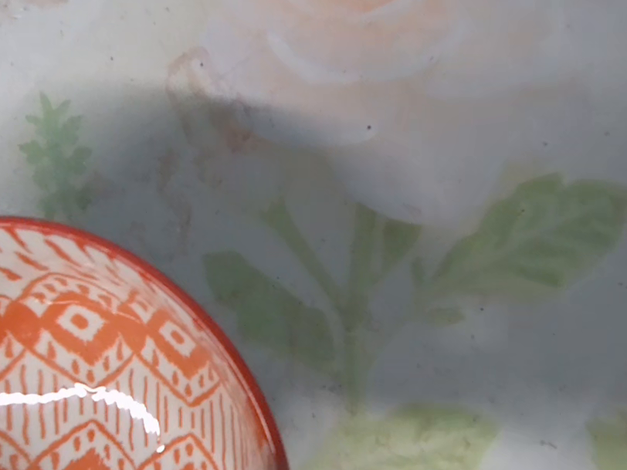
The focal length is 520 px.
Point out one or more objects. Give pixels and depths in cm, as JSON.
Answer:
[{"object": "orange-red patterned bowl", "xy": [15, 466], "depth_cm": 13.7}]

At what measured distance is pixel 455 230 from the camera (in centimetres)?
15.3

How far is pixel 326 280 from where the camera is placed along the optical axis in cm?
15.3

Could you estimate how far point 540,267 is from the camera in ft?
0.500

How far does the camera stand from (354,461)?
0.496ft

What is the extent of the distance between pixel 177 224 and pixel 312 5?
72mm

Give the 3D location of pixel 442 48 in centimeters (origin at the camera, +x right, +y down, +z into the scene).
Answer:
(3.6, -4.9, 15.5)

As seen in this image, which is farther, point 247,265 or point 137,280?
point 247,265

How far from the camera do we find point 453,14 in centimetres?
15.5

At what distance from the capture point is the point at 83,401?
5.54 inches

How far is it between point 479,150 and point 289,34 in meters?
0.063

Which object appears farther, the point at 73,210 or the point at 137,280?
the point at 73,210

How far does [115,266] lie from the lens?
10.1cm

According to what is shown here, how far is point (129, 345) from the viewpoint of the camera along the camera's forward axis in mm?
136

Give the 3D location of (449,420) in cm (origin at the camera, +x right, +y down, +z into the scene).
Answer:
(3.8, 5.0, 15.1)

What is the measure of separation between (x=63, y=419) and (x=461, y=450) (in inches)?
4.49

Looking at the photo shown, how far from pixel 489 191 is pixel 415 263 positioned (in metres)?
0.028
